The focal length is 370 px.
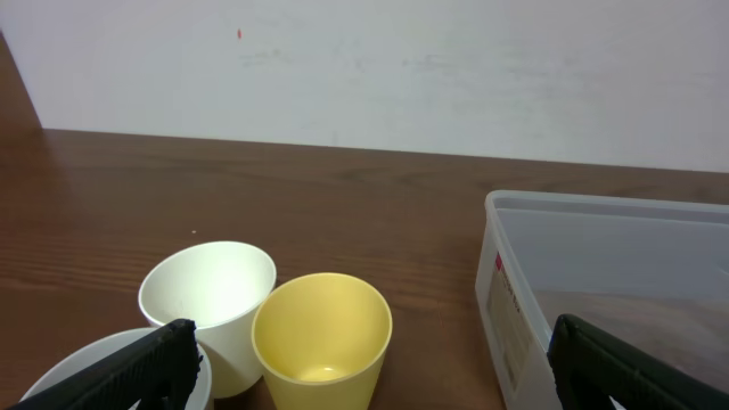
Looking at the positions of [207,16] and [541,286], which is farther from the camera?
[207,16]

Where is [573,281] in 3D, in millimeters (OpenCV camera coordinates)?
(193, 71, 344)

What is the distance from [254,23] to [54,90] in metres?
0.356

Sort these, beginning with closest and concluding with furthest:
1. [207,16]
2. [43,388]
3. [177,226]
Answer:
1. [43,388]
2. [177,226]
3. [207,16]

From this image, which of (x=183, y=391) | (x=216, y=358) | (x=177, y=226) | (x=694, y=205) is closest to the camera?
(x=183, y=391)

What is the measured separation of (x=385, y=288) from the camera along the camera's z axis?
0.345 meters

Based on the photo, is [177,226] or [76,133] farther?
[76,133]

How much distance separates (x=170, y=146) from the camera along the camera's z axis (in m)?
0.586

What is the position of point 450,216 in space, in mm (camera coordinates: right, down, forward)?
(102, 13, 454)

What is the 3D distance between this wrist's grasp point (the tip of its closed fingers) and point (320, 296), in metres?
0.146

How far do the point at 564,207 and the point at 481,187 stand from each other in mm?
222

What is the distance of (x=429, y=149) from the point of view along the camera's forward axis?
60.9 centimetres

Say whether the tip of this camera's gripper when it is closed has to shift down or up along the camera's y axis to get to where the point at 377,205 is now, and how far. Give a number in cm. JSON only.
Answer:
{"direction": "up", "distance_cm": 3.4}

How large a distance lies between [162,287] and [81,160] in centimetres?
42.8

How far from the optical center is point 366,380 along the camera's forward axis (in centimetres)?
18.9

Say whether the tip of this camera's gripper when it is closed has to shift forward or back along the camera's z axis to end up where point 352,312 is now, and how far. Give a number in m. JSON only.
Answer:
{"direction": "forward", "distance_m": 0.143}

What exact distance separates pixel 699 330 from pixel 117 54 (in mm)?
786

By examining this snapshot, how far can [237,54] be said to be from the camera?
0.546 metres

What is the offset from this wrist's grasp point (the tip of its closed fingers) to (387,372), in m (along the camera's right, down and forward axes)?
(0.016, 0.089, 0.177)

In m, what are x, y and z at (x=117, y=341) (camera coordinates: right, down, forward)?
(-0.127, 0.069, 0.186)

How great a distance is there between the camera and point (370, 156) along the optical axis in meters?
0.591

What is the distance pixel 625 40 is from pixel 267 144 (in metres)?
0.552

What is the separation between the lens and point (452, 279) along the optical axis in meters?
0.360

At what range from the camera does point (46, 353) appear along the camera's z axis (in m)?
0.268

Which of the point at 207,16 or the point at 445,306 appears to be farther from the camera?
the point at 207,16

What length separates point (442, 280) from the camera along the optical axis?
358mm

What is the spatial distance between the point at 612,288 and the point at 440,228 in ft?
0.585
